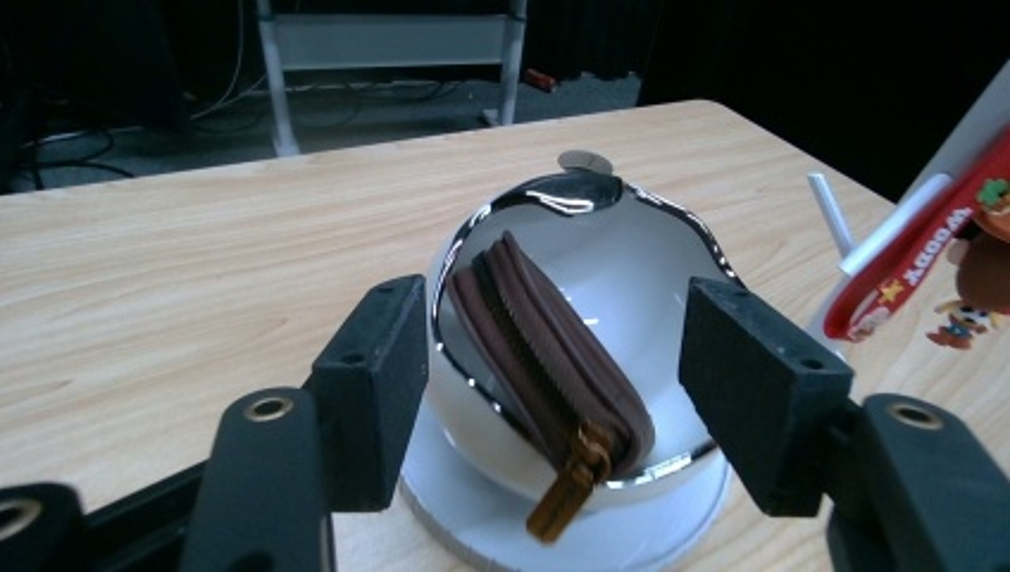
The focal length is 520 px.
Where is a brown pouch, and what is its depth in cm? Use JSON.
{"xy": [580, 413], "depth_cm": 13.5}
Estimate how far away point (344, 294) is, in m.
0.31
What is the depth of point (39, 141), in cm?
144.7
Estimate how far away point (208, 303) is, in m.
0.29
